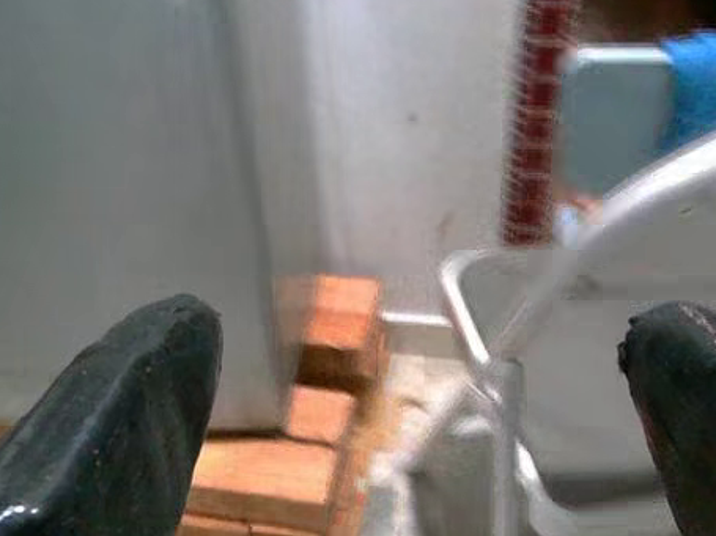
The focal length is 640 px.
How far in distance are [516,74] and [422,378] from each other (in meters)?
0.560

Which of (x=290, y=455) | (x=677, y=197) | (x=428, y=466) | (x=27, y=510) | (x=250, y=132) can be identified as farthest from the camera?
(x=428, y=466)

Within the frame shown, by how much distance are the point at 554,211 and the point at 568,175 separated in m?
0.228

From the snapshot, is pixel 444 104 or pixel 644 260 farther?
pixel 444 104

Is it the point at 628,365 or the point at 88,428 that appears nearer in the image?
the point at 88,428

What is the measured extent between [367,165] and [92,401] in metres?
1.004

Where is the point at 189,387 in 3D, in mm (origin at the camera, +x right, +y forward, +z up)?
(-23, 88, -17)

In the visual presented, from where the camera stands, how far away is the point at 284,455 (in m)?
0.813

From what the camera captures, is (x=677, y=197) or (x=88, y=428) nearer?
(x=88, y=428)

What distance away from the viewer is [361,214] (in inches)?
43.39

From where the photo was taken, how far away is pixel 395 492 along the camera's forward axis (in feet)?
3.187

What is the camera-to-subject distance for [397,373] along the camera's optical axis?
1.194 metres

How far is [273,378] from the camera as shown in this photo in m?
0.781

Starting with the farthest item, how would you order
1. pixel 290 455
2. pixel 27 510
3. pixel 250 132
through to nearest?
pixel 290 455, pixel 250 132, pixel 27 510

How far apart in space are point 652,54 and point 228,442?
2.306ft

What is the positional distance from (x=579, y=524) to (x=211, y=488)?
459 mm

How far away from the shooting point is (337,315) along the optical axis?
1040mm

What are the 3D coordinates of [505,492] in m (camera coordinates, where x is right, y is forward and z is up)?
(0.124, 0.523, -0.189)

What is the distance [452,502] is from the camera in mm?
950

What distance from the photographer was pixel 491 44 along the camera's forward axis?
933 millimetres

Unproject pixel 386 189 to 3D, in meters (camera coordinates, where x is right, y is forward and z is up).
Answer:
(0.047, 1.071, 0.131)

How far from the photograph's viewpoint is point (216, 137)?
24.08 inches

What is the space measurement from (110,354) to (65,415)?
0.038ft
